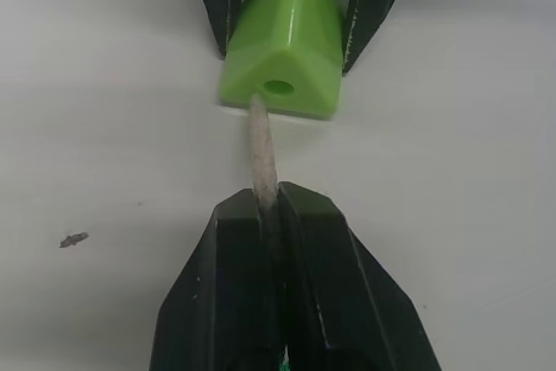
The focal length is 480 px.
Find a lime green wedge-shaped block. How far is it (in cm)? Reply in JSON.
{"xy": [285, 50], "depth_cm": 10.7}
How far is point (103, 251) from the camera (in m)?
0.117
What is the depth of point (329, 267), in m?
0.067
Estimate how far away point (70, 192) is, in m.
0.123
